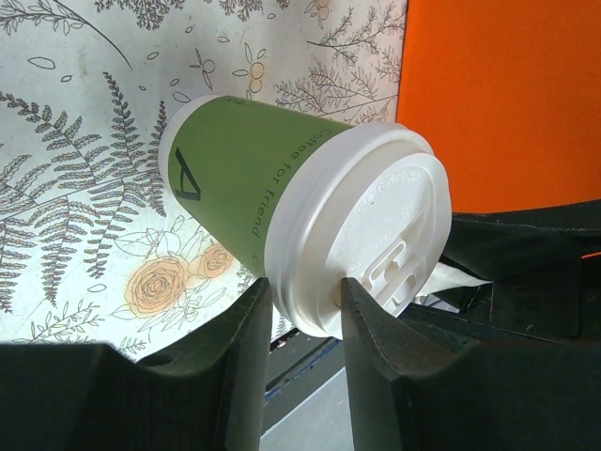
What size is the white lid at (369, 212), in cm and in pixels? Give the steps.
True size ≈ 7.9 cm
Endpoints: (295, 324), (420, 137)
Apparent size = √((420 - 295)² + (324 - 137)²) = 225 px
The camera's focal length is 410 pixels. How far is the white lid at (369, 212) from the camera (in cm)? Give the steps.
Distance = focal length · true size / apparent size = 410 · 7.9 / 225 = 14.4 cm
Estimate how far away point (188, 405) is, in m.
0.051
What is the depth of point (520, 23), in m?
0.256
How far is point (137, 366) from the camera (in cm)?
4.2
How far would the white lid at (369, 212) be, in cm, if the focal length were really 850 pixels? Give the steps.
Distance = focal length · true size / apparent size = 850 · 7.9 / 225 = 29.8 cm
